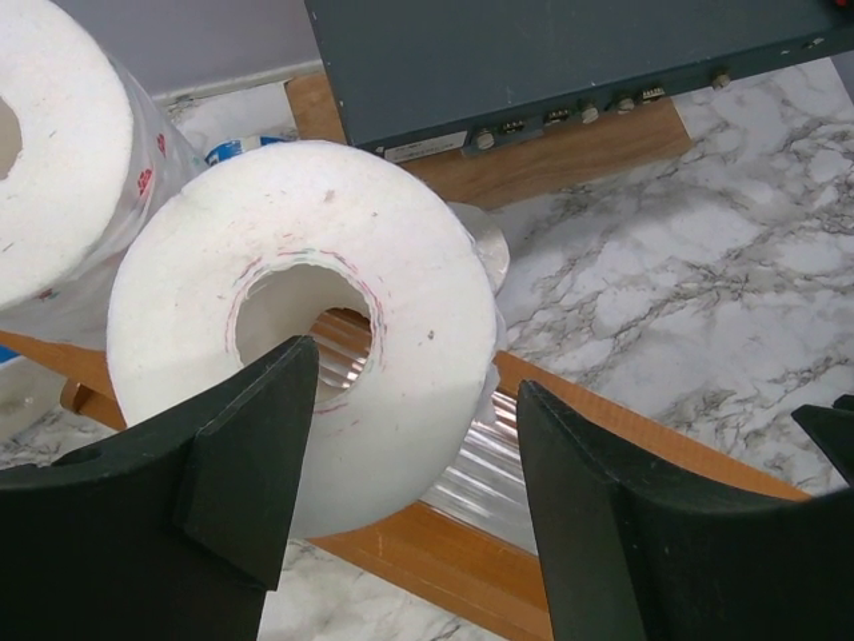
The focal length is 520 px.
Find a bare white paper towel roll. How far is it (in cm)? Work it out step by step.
Pixel: (291, 233)
Opposite edges: (153, 219), (465, 433)
Size in pixels = √((465 - 153)² + (433 - 219)²) = 378 px
True size ≈ 10.4 cm
Depth = focal length × true size / size in pixels = 520 × 10.4 / 378 = 14.3 cm
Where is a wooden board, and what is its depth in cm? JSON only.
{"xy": [574, 154], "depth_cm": 60.7}
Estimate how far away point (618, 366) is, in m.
0.57
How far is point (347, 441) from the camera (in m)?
0.14
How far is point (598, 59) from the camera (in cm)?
29.5
